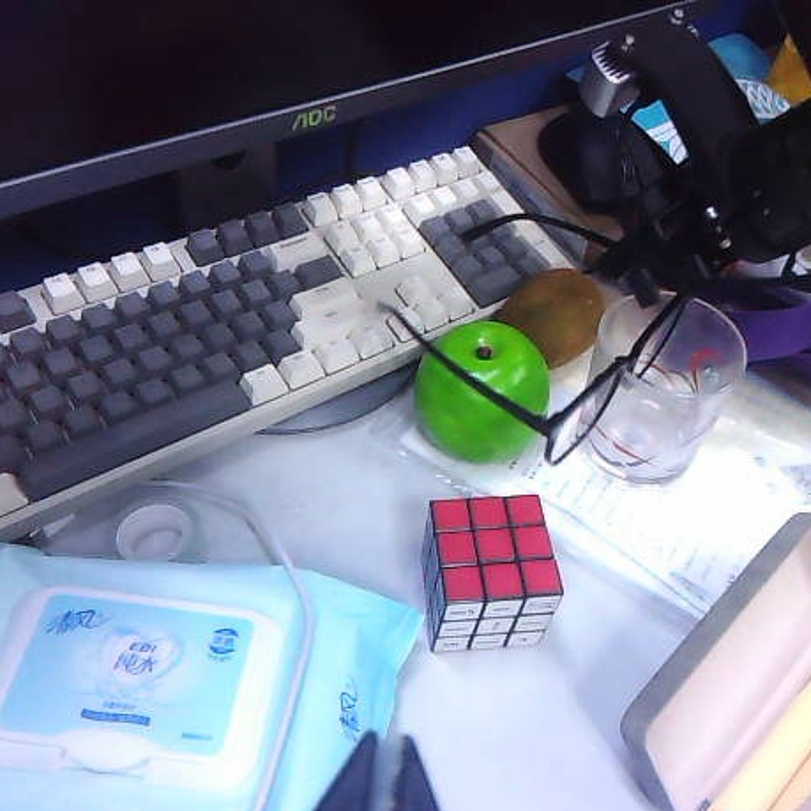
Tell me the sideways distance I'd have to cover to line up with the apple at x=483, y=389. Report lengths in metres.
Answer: 0.015 metres to the right
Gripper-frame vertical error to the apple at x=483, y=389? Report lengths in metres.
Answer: 0.113 metres down
